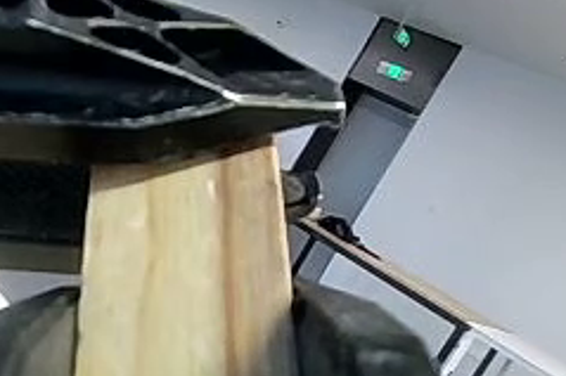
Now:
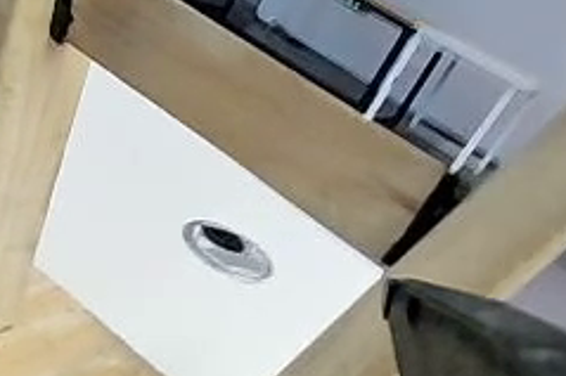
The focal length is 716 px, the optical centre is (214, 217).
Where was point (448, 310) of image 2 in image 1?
on the gripper
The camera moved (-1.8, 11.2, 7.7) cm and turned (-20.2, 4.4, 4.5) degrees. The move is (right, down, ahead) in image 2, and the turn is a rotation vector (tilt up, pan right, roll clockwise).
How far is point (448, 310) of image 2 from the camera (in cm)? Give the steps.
In image 1: it moves with the camera, so can't triangulate
Depth by eye ≈ 8.4 cm
